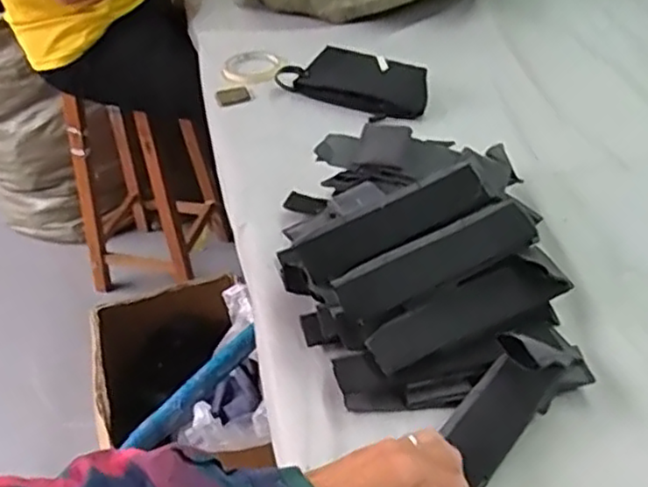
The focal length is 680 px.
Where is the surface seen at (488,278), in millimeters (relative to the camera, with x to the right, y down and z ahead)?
(142, 30, 587)

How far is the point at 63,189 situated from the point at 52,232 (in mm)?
136

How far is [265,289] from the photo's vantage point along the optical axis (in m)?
0.655

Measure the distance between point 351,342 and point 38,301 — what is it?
1.450 metres

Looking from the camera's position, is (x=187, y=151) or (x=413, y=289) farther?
(x=187, y=151)

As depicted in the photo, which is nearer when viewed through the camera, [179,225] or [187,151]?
[187,151]

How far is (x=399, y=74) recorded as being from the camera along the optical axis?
939 mm

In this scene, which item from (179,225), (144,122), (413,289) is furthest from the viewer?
(179,225)

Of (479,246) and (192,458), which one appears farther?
(479,246)

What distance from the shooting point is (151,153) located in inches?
60.86

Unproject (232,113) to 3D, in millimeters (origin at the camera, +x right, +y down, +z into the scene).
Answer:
(-130, -184, 963)

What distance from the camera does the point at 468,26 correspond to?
114.1cm

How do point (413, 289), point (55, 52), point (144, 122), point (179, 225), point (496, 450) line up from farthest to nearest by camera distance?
1. point (179, 225)
2. point (144, 122)
3. point (55, 52)
4. point (413, 289)
5. point (496, 450)

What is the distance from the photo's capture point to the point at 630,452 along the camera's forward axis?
0.505 meters

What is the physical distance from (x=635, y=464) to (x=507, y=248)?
19.9cm

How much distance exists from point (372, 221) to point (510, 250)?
0.407ft

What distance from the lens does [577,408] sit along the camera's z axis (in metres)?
0.535

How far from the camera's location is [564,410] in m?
0.533

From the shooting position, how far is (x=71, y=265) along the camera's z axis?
1826mm

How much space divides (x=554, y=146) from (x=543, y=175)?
0.232ft

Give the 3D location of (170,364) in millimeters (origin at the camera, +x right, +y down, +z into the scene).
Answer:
(-313, 247, 1383)

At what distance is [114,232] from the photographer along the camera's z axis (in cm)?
191.4

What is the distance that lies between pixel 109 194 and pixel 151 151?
0.411 metres
